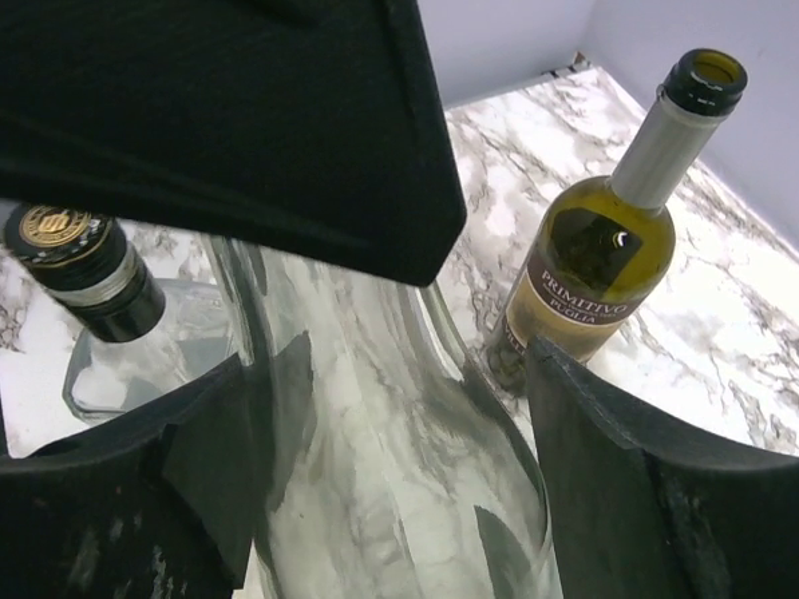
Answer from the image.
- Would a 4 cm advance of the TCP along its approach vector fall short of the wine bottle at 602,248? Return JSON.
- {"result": true}
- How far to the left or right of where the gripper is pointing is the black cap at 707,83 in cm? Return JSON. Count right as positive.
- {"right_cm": 11.2}
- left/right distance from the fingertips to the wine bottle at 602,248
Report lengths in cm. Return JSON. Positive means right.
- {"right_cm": 9.6}
